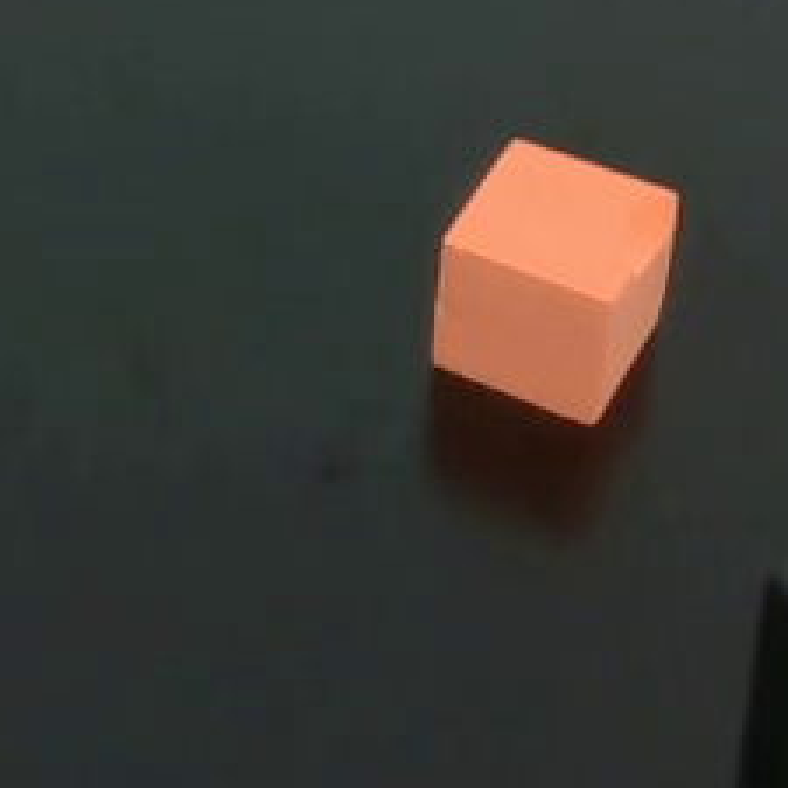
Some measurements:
the orange cube at (558, 278) span across (millimetres): 48
the orange cube at (558, 278) depth value (millimetres): 418
